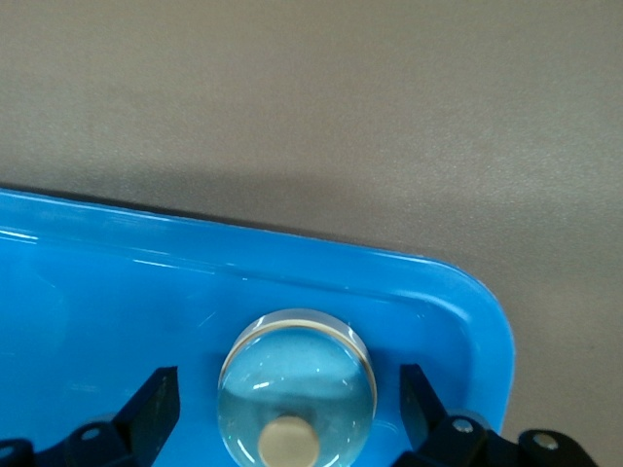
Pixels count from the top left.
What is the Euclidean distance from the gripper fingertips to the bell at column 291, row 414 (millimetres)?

40

